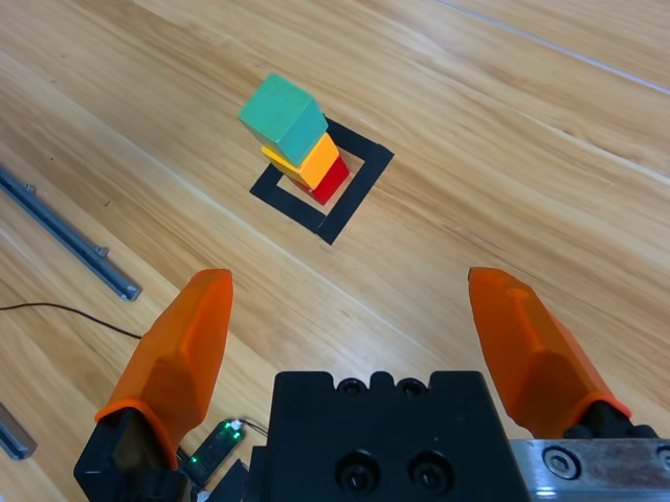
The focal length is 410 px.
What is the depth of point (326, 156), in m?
0.324
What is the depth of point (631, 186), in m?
0.324
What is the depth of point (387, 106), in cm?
38.7
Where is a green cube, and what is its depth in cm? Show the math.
Pixel: (283, 115)
Endpoints: (253, 94), (316, 143)
Size in the image = √((316 - 253)² + (143 - 94)²) = 80 px
Physical size ≈ 5.4 cm
Depth = focal length × physical size / size in the image = 410 × 5.4 / 80 = 27.7 cm
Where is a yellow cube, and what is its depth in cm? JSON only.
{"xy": [325, 154], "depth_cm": 32.1}
